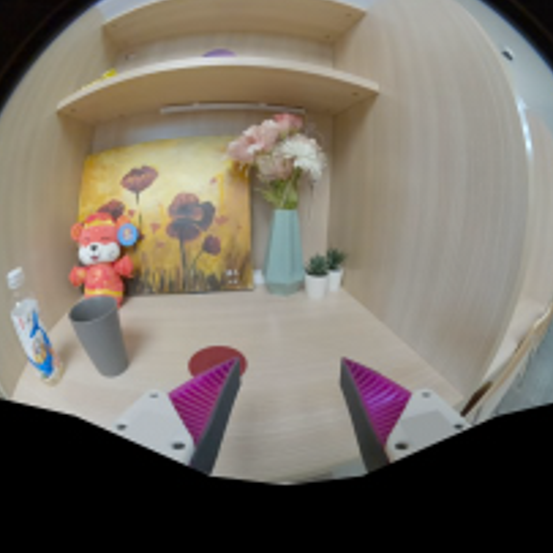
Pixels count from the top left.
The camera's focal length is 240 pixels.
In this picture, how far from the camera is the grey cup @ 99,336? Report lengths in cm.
24 cm.
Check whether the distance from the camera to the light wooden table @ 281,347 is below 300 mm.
No.
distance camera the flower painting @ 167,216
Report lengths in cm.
53 cm.
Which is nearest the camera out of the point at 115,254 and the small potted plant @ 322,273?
The point at 115,254.
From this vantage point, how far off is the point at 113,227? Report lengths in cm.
44 cm.
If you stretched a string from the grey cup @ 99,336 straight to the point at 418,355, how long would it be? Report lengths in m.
0.49 m.
